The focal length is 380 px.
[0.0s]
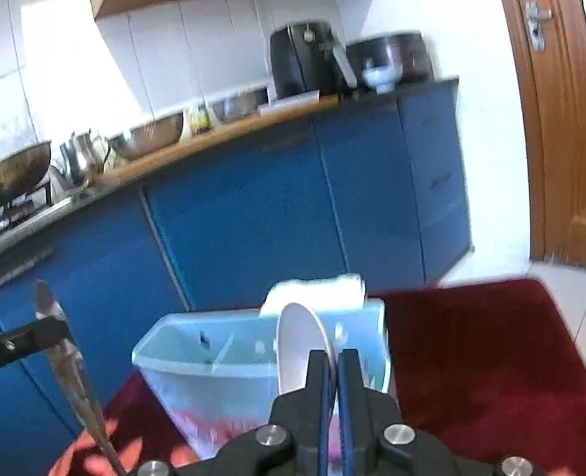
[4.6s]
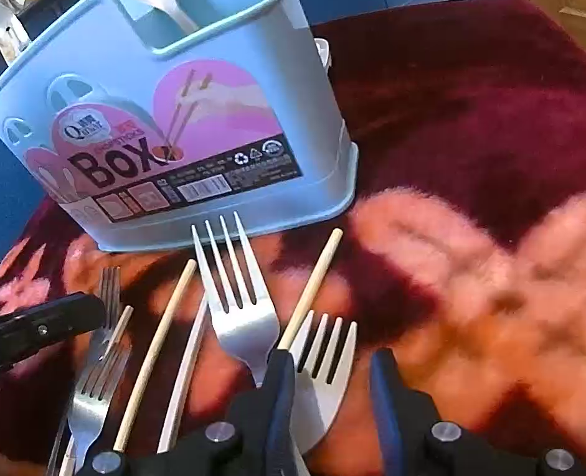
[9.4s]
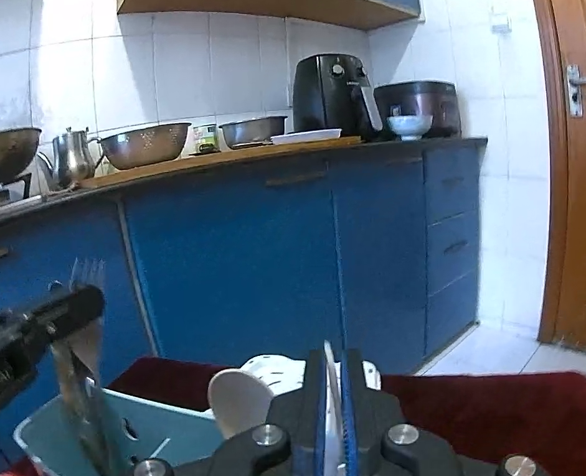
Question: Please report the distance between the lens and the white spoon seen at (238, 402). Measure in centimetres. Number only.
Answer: 13.2

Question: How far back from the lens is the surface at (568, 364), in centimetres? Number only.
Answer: 107.1

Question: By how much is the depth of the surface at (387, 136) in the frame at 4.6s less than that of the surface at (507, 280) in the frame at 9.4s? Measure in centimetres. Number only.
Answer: 113.8

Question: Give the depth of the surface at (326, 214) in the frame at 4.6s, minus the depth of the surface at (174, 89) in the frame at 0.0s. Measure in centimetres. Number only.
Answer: -103.2

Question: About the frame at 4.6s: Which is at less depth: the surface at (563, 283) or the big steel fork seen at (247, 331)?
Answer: surface at (563, 283)

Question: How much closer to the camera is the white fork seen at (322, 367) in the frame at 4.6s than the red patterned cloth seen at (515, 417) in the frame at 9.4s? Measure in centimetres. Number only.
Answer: 14.8

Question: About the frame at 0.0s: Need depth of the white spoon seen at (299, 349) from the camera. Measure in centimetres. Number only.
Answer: 13.2

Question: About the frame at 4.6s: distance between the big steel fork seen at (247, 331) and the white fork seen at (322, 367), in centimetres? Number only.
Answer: 3.6

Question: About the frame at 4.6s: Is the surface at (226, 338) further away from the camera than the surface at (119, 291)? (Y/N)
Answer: N

